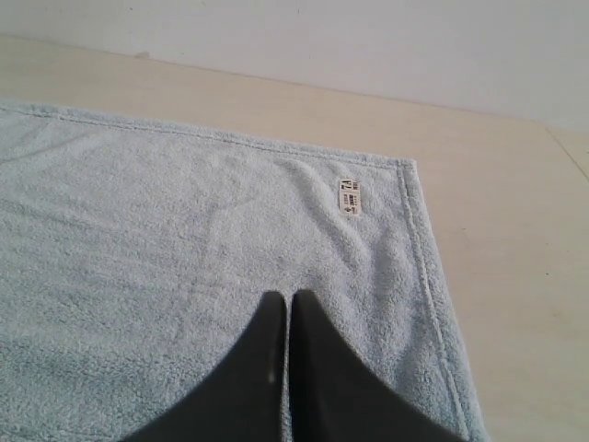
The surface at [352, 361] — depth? 8.3 cm
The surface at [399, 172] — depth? 50.3 cm
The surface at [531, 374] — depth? 31.6 cm
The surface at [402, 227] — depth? 42.3 cm
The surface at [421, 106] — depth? 66.3 cm
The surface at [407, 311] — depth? 34.3 cm
